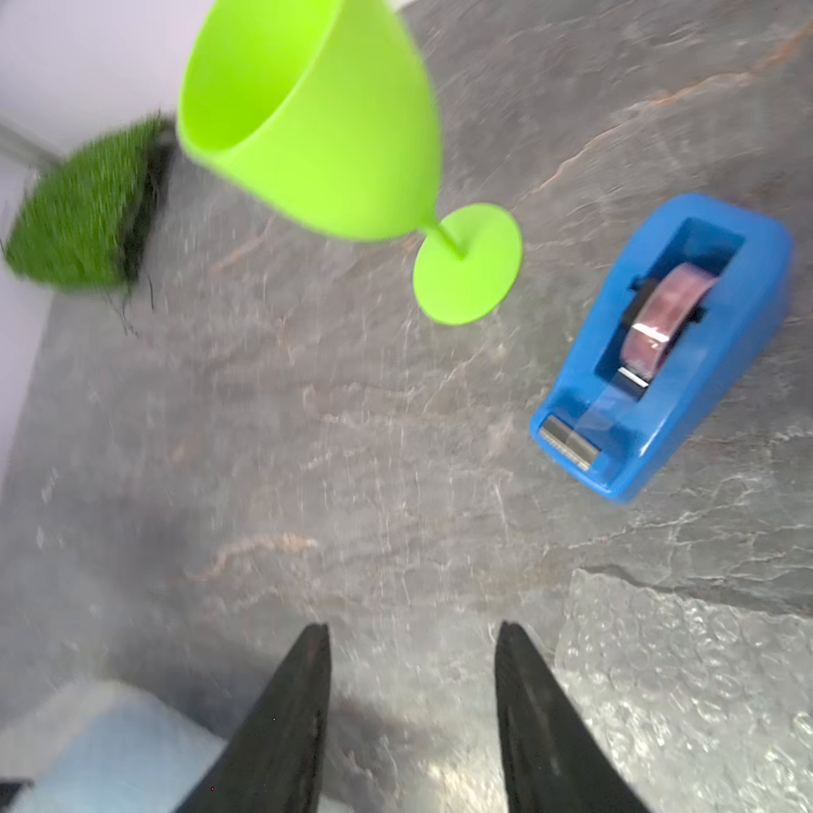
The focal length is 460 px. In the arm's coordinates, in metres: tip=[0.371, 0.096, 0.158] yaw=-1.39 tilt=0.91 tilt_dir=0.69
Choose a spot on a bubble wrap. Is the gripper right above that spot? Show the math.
Bubble wrap: at (740, 709)
Spot straight below the gripper: (574, 595)
Gap right in the image ≈ 0.058 m
Gap up in the image ≈ -0.035 m
Image right, in the arm's axes = (cos(yaw), sin(yaw)) = (cos(-1.39), sin(-1.39)) = (0.180, -0.984)
Image up, in the arm's axes = (-sin(yaw), cos(yaw)) = (0.984, 0.180)
Move = gap right × image right + gap up × image up = 0.058 × (0.180, -0.984) + (-0.035) × (0.984, 0.180) = (-0.024, -0.063) m
Target = tip + move = (0.371, 0.096) + (-0.024, -0.063) = (0.347, 0.033) m
Distance to move = √((-0.024)² + (-0.063)²) = 0.067 m
Lined up (within 0.02 m)? 0.067 ≥ 0.02, so no
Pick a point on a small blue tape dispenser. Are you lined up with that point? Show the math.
Small blue tape dispenser: at (691, 306)
Spot straight below the gripper: (574, 595)
Gap right in the image ≈ 0.063 m
Gap up in the image ≈ 0.098 m
Image right, in the arm's axes = (cos(yaw), sin(yaw)) = (cos(-1.39), sin(-1.39)) = (0.180, -0.984)
Image up, in the arm's axes = (-sin(yaw), cos(yaw)) = (0.984, 0.180)
Move = gap right × image right + gap up × image up = 0.063 × (0.180, -0.984) + 0.098 × (0.984, 0.180) = (0.108, -0.044) m
Target = tip + move = (0.371, 0.096) + (0.108, -0.044) = (0.479, 0.052) m
Distance to move = √(0.108² + (-0.044)²) = 0.117 m
Lined up (within 0.02 m)? 0.117 ≥ 0.02, so no
